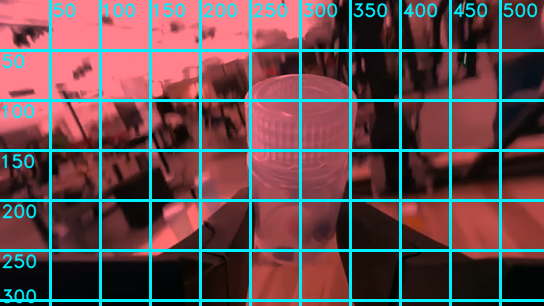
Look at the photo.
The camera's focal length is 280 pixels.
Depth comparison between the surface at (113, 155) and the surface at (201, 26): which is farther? The surface at (201, 26)
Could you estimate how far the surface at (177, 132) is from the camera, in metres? 4.86 m
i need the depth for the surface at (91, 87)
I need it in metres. 3.88 m
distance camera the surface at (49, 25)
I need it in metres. 3.57 m
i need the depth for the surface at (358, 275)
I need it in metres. 0.08 m
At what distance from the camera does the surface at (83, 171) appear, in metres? 3.42 m
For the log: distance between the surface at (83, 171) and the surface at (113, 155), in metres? 0.45 m
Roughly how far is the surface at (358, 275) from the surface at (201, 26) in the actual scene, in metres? 5.00 m
